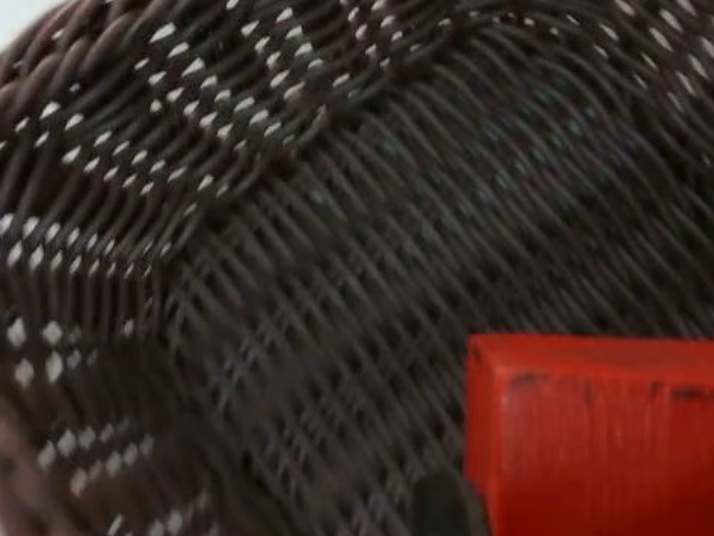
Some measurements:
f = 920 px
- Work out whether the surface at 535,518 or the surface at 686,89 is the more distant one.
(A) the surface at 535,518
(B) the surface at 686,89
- (B) the surface at 686,89
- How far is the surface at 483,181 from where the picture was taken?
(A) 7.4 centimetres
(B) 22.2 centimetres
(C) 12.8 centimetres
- (B) 22.2 centimetres
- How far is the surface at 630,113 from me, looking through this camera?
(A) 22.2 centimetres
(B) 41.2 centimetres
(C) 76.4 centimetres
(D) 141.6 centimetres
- (A) 22.2 centimetres
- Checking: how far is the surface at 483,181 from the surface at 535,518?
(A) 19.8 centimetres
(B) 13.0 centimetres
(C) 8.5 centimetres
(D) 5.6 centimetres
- (B) 13.0 centimetres
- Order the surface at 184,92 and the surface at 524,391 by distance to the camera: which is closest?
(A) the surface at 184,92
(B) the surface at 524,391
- (B) the surface at 524,391
